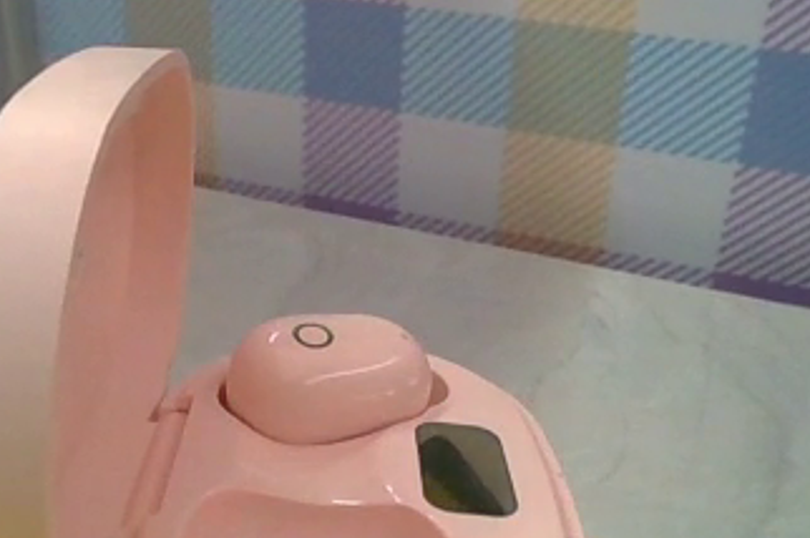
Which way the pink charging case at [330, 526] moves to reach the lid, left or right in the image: left.
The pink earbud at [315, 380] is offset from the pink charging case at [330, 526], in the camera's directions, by 0.2 cm to the left, 1.1 cm up and 1.1 cm forward.
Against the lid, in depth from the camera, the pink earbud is farther.
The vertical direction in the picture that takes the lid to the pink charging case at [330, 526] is down.
